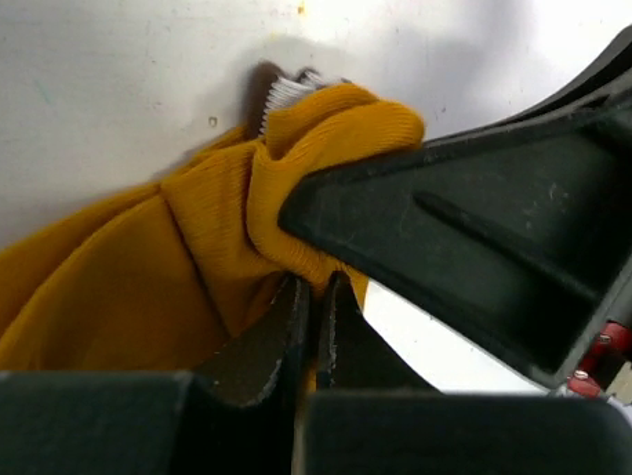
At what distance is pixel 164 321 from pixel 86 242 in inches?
1.26

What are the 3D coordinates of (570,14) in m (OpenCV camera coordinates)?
(0.157, -0.137, 0.318)

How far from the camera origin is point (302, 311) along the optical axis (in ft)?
0.371

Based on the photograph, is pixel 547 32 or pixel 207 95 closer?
pixel 207 95

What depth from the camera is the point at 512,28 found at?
0.853 feet

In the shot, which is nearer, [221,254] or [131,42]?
[131,42]

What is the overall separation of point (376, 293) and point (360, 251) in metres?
0.093

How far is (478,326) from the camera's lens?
12.9 centimetres

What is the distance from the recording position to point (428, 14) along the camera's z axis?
20.0 cm

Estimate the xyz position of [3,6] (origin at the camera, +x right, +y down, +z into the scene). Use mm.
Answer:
(-56, -41, 97)

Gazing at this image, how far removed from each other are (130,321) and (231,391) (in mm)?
66

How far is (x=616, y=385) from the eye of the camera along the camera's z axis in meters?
0.119

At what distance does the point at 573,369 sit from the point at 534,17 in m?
0.222

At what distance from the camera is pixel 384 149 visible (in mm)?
134

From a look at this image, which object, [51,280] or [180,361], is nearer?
[51,280]

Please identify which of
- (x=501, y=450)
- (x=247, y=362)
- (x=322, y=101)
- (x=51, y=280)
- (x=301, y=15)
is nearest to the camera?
(x=501, y=450)

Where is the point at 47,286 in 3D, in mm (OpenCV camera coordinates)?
(-52, 9, 108)

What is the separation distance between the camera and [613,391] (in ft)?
0.390

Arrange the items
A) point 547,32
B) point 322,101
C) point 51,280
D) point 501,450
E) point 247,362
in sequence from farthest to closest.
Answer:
point 547,32, point 322,101, point 51,280, point 247,362, point 501,450

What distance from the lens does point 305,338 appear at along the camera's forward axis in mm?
96

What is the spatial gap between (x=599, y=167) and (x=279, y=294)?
0.080 m

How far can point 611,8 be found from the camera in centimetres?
38.1
